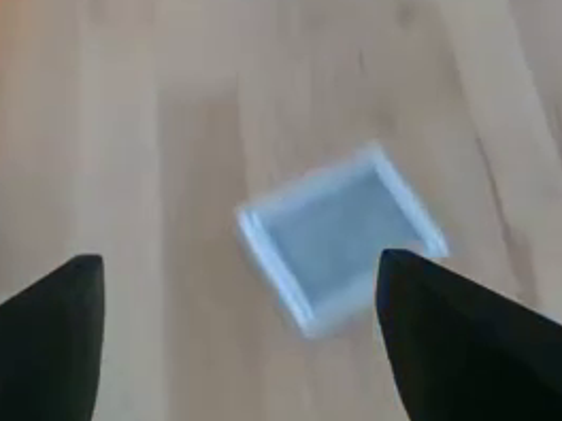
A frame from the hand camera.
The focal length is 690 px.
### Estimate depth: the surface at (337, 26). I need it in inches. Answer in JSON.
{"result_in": 17.3}

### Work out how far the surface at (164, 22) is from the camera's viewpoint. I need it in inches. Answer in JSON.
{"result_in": 16.4}

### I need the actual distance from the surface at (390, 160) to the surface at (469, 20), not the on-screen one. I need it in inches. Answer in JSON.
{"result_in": 5.0}

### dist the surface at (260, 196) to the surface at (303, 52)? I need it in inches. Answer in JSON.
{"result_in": 4.1}

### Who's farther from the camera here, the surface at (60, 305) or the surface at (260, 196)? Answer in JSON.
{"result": "surface at (260, 196)"}

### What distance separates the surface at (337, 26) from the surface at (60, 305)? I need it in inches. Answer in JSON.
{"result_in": 15.2}

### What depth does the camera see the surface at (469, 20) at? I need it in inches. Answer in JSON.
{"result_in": 18.2}

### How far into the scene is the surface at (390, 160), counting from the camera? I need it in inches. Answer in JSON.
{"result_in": 16.0}

